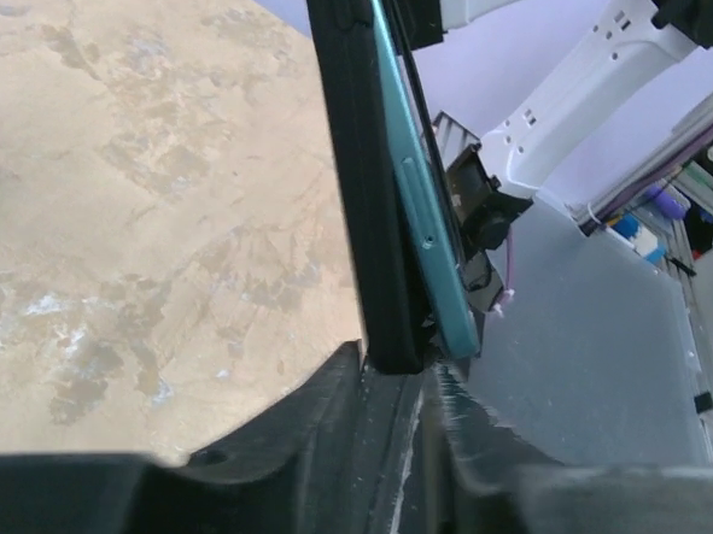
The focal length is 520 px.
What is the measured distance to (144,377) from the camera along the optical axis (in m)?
0.395

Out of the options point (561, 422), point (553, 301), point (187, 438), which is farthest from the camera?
point (553, 301)

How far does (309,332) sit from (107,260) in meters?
0.173

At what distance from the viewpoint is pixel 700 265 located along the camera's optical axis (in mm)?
1018

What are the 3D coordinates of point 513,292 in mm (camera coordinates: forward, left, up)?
(637, -199, -32)

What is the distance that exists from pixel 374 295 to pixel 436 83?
0.732 metres

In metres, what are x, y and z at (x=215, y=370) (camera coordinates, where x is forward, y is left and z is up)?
(0.422, 0.109, -0.082)

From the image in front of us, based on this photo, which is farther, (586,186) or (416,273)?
(586,186)

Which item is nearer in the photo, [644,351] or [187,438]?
[187,438]

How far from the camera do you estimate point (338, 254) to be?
55.3 centimetres

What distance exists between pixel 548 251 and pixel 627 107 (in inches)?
9.41

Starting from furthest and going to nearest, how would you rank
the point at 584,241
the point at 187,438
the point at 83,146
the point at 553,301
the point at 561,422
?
the point at 584,241, the point at 553,301, the point at 561,422, the point at 83,146, the point at 187,438

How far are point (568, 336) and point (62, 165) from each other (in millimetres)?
583

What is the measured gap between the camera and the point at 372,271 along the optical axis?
0.121m

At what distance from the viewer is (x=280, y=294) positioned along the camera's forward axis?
49.1cm

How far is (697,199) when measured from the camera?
1.211 meters

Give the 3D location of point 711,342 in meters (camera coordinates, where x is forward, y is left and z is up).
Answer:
(0.840, -0.624, -0.134)

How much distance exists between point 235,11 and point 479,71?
1.138 ft

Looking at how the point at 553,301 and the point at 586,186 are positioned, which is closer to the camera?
the point at 553,301

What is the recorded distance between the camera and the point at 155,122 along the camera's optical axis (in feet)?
1.754

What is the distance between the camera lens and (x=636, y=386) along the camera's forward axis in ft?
2.171

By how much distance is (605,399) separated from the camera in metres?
0.617
